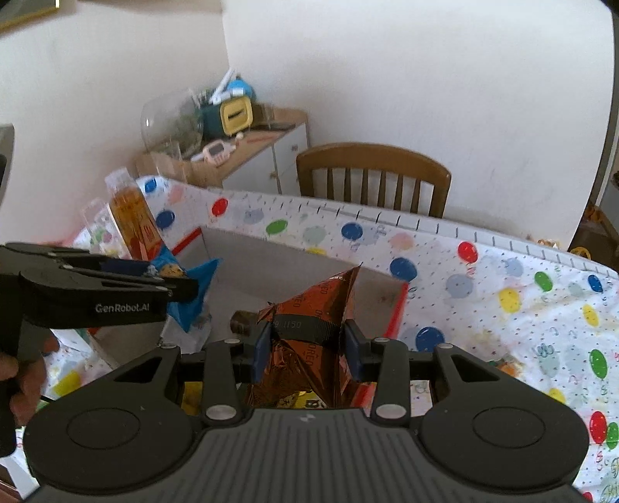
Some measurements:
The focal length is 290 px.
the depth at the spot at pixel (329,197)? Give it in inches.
The spot at pixel (329,197) sits about 34.8 inches away.
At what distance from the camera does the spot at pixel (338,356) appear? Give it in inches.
4.9 inches.
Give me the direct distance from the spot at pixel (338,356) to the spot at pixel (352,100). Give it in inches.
About 42.2 inches.
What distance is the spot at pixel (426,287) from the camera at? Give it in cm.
I'd estimate 38.6 centimeters.
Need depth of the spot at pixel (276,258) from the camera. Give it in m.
About 0.332 meters from the camera.
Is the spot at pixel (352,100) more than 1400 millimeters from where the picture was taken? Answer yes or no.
No.
